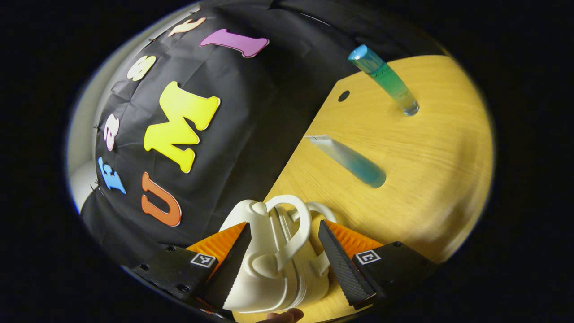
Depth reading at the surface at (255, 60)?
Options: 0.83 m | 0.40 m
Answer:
0.40 m
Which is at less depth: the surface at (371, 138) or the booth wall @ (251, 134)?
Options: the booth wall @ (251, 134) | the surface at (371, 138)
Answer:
the surface at (371, 138)
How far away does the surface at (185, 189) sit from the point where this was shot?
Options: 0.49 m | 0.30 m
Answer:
0.49 m
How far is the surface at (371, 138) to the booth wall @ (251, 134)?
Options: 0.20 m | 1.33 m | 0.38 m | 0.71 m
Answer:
0.38 m
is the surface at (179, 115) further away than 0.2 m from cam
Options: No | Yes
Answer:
Yes
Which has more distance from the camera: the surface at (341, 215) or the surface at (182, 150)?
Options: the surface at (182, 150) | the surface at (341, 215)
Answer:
the surface at (182, 150)
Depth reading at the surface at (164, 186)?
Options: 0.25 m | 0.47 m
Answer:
0.47 m
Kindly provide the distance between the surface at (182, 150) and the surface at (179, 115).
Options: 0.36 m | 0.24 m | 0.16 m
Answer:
0.16 m
